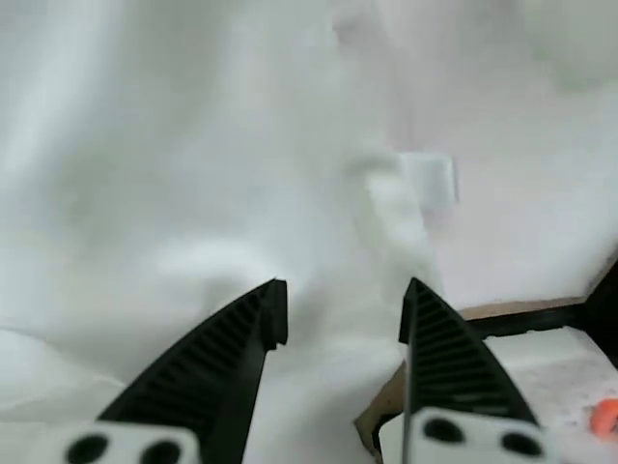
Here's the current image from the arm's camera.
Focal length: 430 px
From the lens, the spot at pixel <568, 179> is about 14.7cm away.
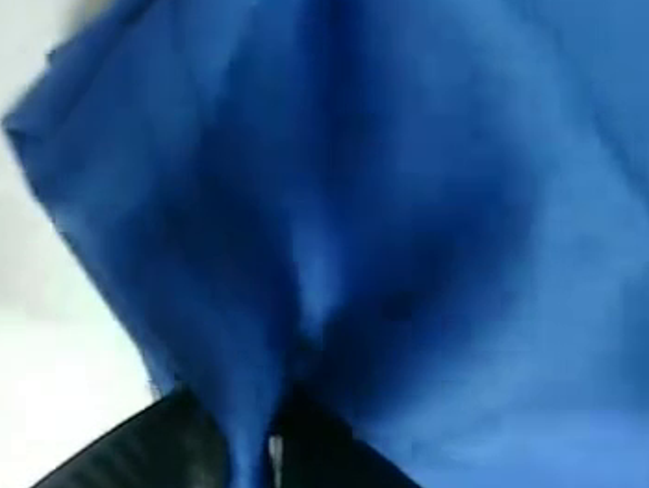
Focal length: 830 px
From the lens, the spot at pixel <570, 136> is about 10.1cm away.
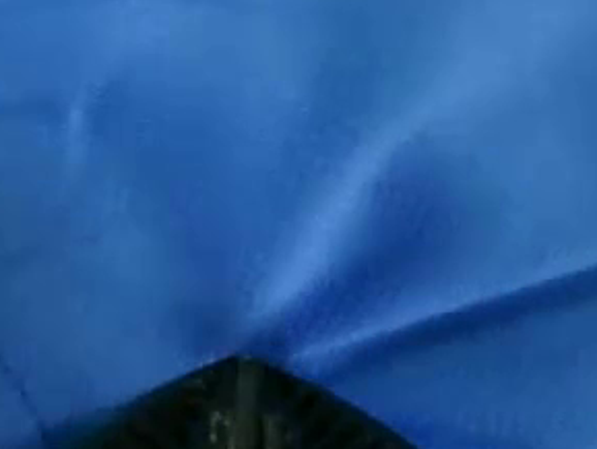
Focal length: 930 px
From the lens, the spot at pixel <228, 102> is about 11.8cm away.
